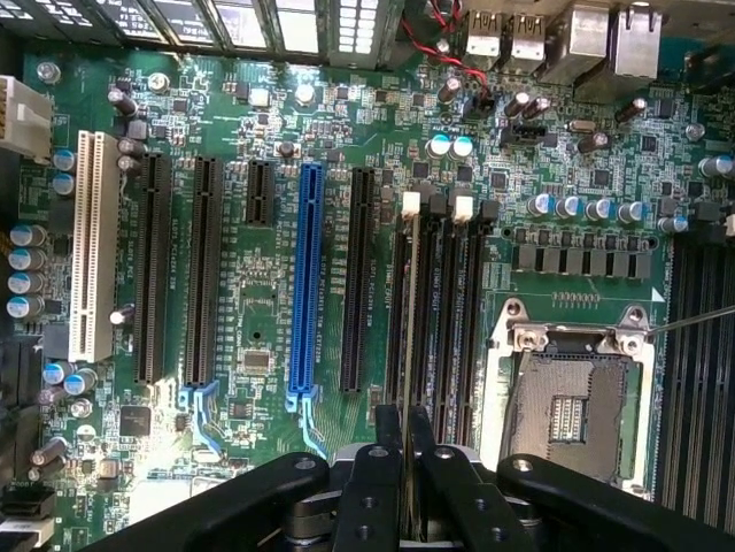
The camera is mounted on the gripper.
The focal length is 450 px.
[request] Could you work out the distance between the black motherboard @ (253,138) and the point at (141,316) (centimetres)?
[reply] 8.3 centimetres
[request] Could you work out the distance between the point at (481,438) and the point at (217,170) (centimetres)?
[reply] 15.5 centimetres
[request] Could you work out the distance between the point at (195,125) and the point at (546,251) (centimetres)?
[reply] 15.3 centimetres
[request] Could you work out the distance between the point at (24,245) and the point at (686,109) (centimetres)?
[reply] 27.9 centimetres
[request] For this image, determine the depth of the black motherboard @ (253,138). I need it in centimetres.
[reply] 18.4 centimetres
